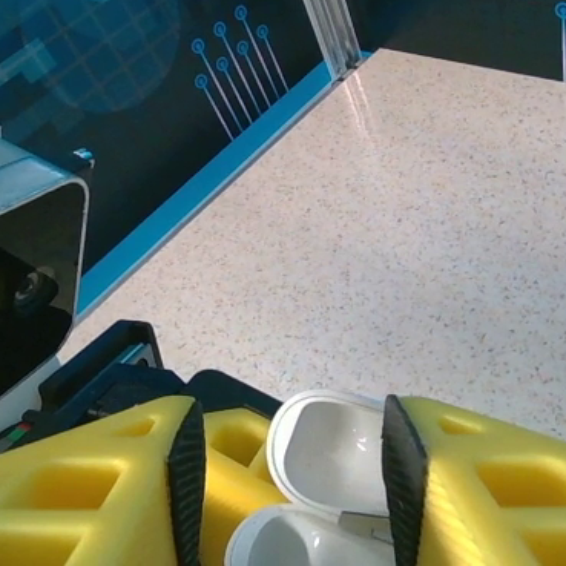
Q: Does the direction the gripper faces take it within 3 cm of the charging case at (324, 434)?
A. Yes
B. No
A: A. Yes
